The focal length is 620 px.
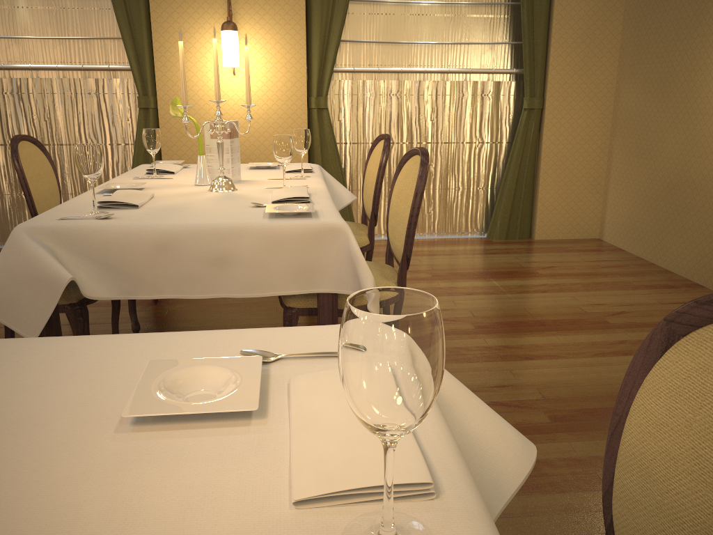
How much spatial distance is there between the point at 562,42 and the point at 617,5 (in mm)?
486

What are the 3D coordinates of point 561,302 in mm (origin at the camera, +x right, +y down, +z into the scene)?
(1176, 202, 3540)

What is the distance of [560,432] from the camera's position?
217 cm

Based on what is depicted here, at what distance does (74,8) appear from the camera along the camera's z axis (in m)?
4.46

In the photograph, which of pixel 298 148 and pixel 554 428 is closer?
pixel 554 428

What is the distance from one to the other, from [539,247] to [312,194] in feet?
9.28

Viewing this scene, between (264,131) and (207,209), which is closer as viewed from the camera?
(207,209)

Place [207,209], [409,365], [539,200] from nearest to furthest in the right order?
[409,365] < [207,209] < [539,200]

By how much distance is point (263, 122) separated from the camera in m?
4.59

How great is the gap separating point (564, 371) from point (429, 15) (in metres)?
3.19

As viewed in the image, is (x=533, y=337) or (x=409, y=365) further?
(x=533, y=337)

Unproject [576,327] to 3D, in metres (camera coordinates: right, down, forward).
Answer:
(1.12, 0.31, 3.16)

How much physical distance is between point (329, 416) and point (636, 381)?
40 cm

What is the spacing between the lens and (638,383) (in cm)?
79

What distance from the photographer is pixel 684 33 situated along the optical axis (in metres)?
3.98

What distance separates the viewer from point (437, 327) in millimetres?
476

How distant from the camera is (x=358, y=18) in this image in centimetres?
469

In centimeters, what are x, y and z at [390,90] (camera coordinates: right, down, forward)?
(26, -138, 483)

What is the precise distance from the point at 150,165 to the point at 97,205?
1313mm

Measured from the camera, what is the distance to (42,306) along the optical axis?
1.82 m

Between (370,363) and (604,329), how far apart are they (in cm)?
296

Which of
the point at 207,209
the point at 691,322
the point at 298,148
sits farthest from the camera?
the point at 298,148

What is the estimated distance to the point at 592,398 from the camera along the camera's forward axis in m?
2.42
